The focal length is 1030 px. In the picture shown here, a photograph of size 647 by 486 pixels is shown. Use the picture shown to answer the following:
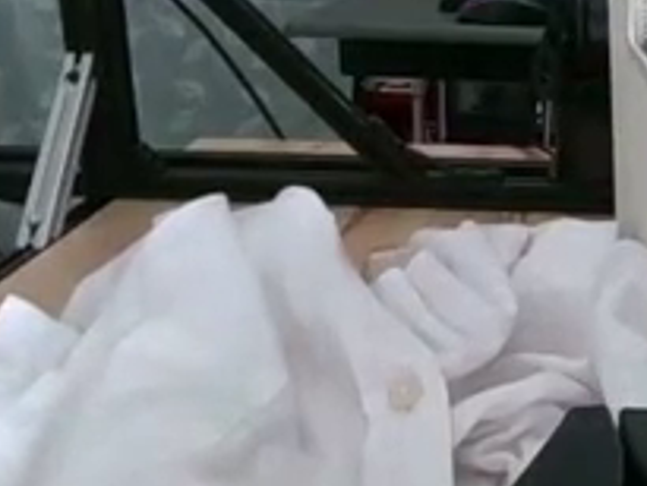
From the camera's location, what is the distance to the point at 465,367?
355 millimetres

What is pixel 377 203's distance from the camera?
0.758 meters

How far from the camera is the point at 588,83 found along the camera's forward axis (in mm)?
691

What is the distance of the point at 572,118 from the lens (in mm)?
703

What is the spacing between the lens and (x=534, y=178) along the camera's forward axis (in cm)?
72.9

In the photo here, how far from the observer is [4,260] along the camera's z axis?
0.699 metres
